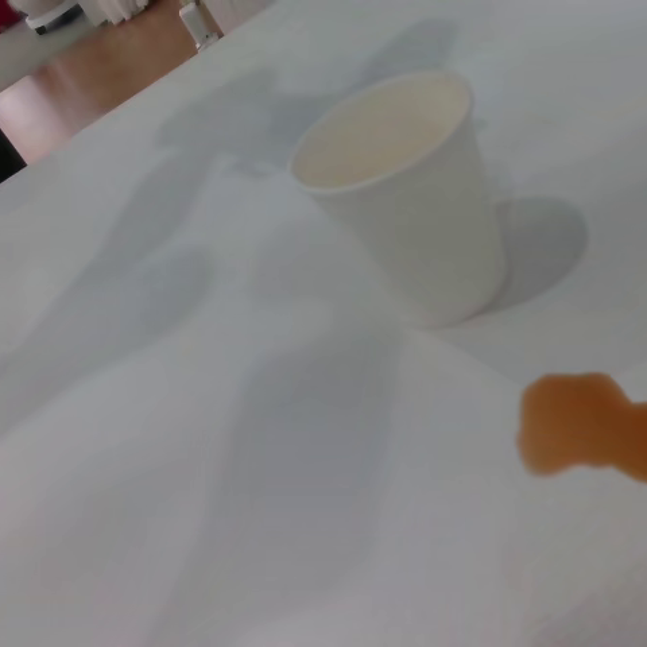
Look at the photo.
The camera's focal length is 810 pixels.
object width the cup: 63 mm
the cup max extent: 99 mm
estimated 3D distance, the cup at (406, 189) to the stain at (607, 426): 107 mm
